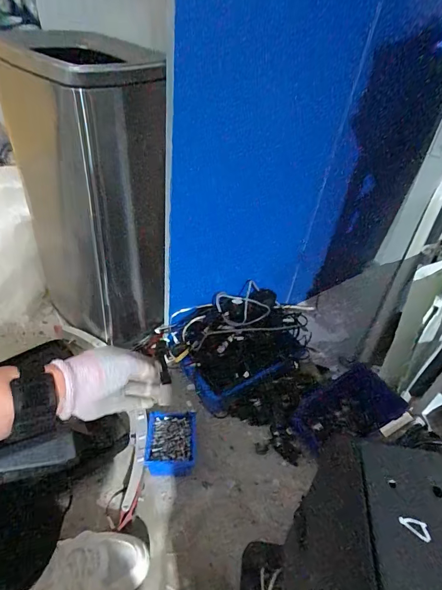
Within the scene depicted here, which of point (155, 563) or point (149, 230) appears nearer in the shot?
point (155, 563)

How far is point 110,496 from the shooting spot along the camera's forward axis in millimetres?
742

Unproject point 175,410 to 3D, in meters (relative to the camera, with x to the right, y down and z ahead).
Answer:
(-0.108, 0.276, 0.885)

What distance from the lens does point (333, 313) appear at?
3.739ft

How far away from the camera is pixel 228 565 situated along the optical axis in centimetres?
68.1

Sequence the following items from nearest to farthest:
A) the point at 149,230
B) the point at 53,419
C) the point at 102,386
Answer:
1. the point at 53,419
2. the point at 102,386
3. the point at 149,230

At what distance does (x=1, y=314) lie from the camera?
1.022 m

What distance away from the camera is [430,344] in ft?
2.681

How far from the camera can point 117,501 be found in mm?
735

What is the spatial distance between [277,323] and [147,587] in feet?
1.893

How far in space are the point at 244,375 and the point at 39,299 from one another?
67.0 cm

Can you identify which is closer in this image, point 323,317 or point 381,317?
point 381,317

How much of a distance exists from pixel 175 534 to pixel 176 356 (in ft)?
1.196

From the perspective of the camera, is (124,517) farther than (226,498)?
No

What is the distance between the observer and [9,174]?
112.2cm

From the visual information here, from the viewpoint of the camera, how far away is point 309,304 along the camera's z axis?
1.202 meters

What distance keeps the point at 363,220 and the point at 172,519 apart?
0.868m

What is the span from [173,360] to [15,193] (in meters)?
0.708

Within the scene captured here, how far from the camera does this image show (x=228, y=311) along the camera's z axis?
3.032 ft

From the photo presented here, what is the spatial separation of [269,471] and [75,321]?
686 millimetres

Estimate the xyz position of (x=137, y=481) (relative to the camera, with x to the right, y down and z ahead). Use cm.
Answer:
(-16.2, 36.4, 72.4)

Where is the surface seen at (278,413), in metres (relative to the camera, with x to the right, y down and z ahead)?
(0.137, 0.279, 0.877)

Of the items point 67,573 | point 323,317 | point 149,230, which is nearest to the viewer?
point 67,573
